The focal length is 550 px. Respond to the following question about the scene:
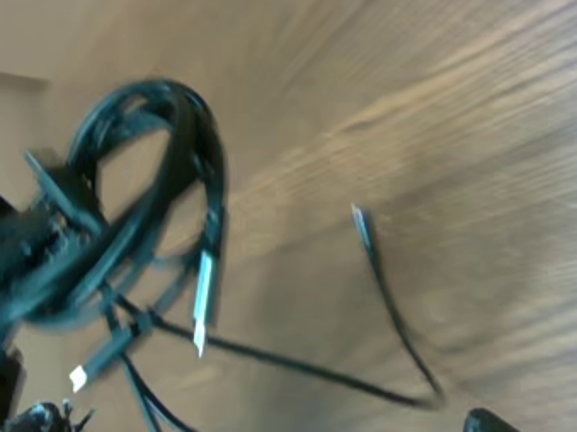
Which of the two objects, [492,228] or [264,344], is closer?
[492,228]

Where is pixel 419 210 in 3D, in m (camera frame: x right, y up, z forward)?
(0.089, 0.004, 0.378)

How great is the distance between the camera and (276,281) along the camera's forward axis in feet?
1.614

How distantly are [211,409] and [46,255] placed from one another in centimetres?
41.2

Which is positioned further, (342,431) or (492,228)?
(342,431)

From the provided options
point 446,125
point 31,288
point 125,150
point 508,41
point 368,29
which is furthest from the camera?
point 125,150

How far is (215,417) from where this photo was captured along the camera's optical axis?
1.854 feet

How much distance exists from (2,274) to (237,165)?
35.3 centimetres

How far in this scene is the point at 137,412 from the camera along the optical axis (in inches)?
27.61

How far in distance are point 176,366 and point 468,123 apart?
0.431 m

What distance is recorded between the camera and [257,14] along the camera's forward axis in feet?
1.690

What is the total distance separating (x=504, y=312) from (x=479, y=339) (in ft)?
0.082

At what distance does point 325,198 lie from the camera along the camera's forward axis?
17.57 inches

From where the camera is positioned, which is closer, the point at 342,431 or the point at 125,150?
the point at 342,431

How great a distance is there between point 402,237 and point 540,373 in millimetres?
123

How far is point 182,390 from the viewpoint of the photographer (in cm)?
61.4

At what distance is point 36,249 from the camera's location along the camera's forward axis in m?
0.200

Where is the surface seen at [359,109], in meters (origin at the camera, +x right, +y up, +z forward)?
(0.053, 0.080, 0.419)

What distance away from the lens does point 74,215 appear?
20.1 cm

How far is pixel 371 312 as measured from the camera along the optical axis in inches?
16.07

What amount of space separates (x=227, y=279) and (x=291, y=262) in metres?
0.098

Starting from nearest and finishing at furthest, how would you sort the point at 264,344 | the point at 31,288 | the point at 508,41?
1. the point at 31,288
2. the point at 508,41
3. the point at 264,344

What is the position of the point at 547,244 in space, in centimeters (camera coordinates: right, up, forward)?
(14.5, -1.6, 31.4)
